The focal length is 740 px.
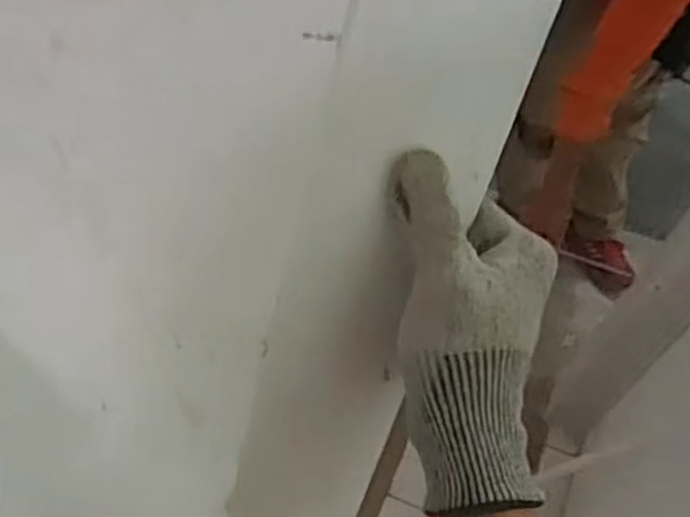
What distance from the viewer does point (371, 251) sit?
38.8cm

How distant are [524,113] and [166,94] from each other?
1.598m

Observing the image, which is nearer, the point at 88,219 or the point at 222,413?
the point at 88,219

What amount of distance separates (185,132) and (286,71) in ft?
0.153

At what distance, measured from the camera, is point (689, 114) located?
2106 mm

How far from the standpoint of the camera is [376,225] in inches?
15.04

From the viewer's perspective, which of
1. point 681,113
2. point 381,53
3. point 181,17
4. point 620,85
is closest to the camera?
point 181,17

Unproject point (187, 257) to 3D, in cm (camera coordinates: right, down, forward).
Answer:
(-7.3, -0.1, 33.8)

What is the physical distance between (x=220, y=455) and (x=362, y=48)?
0.757ft

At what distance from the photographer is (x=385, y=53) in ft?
1.115

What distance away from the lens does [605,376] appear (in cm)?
182.0

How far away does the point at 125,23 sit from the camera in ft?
0.920

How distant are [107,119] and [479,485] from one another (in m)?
0.239

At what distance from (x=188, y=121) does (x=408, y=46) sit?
9.9 centimetres

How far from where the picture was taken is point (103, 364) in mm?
354

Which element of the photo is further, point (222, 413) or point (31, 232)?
point (222, 413)

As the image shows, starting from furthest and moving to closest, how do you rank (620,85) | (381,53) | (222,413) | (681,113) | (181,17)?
(681,113), (620,85), (222,413), (381,53), (181,17)

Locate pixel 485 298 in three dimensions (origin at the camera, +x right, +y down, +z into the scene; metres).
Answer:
(0.061, 0.020, 0.368)

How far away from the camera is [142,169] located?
0.309 meters

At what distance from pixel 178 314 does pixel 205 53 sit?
0.406 ft

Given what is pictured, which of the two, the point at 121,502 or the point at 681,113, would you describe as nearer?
the point at 121,502

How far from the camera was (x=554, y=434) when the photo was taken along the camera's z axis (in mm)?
1949

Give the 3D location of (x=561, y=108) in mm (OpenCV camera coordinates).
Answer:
(423, -300, 1748)
